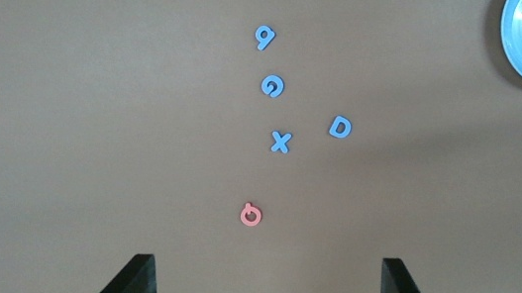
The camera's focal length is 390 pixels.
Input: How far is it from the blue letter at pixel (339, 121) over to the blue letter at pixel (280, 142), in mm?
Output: About 96 millimetres.
